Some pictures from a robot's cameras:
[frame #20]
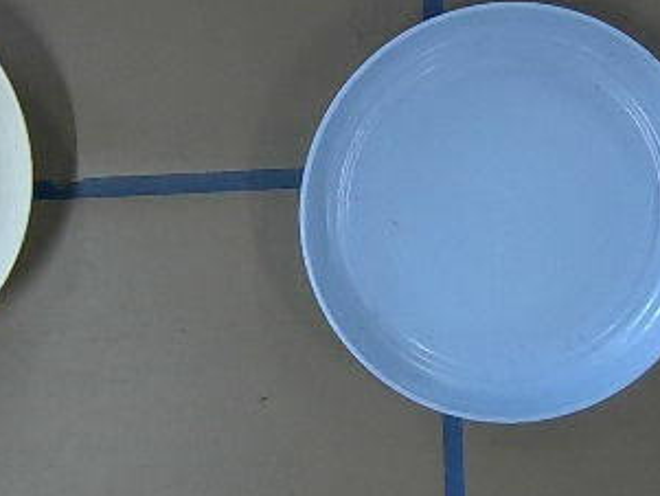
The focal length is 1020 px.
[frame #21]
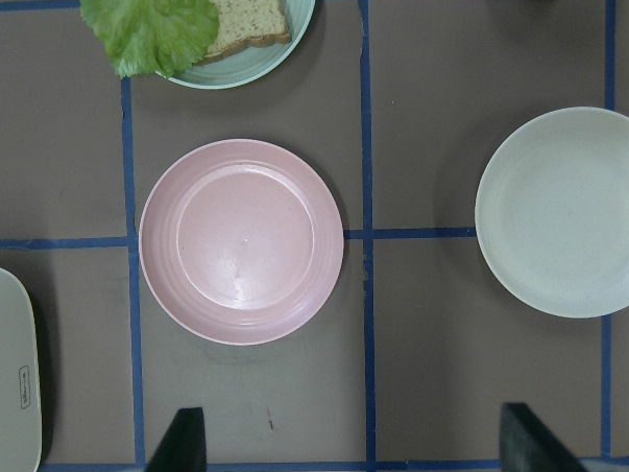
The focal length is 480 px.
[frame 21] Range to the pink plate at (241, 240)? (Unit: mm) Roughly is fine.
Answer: about 497 millimetres
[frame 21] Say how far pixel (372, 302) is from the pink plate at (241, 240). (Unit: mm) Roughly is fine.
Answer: about 150 millimetres
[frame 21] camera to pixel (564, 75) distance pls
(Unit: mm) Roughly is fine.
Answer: about 488 millimetres
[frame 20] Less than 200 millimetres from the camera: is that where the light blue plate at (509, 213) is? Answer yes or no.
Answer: no
